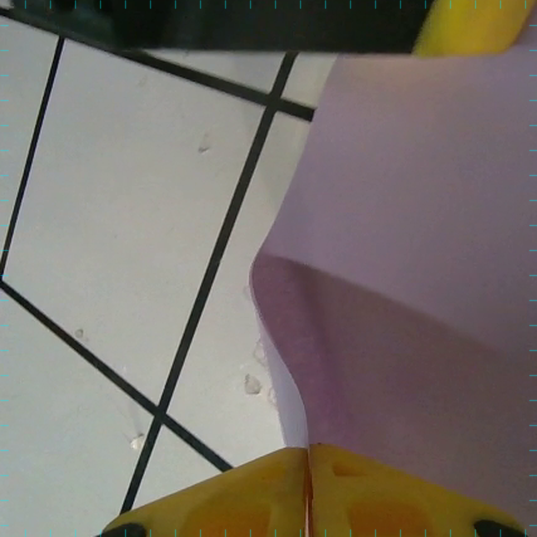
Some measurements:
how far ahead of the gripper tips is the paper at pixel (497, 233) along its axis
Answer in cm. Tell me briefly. Roughly 3.3 cm.
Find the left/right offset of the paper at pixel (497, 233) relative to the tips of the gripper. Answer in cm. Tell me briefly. Something like 4.1 cm to the right.
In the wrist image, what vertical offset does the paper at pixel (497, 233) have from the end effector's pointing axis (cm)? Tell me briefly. Move 3.5 cm up.
